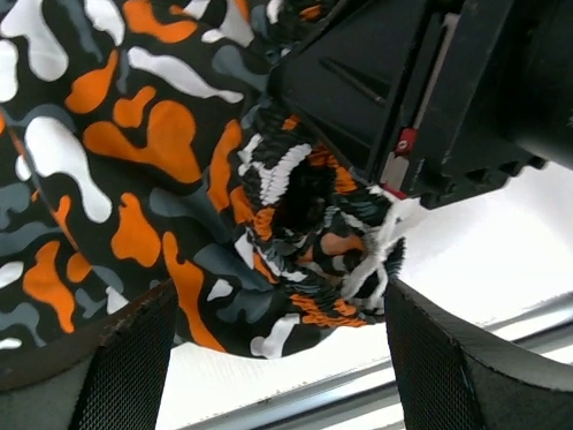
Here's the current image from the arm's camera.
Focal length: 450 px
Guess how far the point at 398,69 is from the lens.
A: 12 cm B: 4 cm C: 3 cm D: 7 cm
A
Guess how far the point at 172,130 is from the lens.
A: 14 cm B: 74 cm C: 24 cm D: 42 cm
C
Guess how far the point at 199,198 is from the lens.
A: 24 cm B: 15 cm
A
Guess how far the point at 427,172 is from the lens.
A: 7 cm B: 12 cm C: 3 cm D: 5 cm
B
